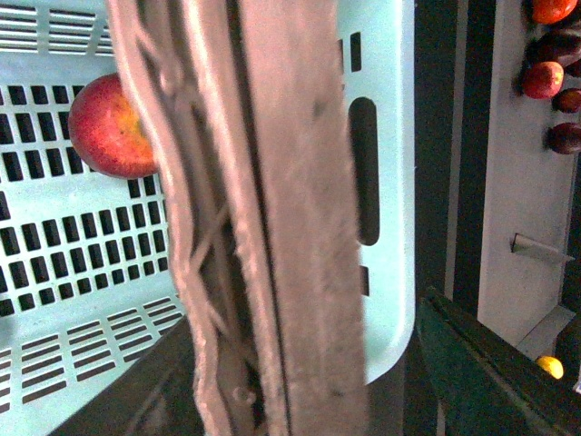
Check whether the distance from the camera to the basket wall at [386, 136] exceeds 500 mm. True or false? False
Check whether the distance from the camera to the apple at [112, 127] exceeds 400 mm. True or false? False
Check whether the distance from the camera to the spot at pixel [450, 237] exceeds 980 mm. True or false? False
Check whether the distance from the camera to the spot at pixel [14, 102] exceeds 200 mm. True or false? True
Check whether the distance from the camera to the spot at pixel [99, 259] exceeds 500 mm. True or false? False
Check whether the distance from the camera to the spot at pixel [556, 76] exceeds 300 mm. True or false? True
